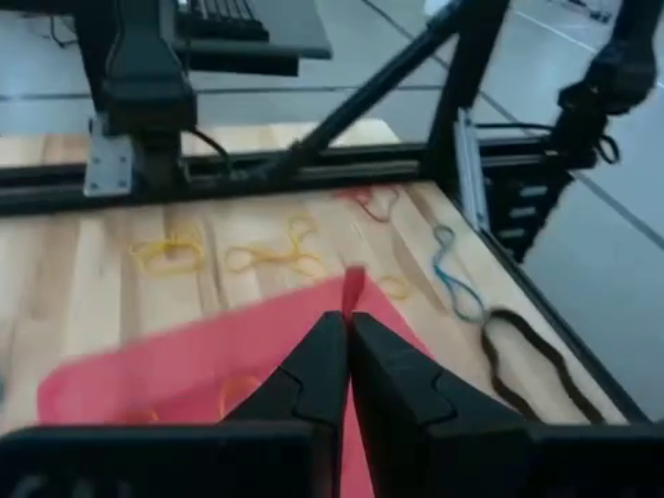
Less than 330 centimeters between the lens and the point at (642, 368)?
Yes

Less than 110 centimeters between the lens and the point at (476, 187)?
Yes

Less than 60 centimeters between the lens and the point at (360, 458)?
Yes

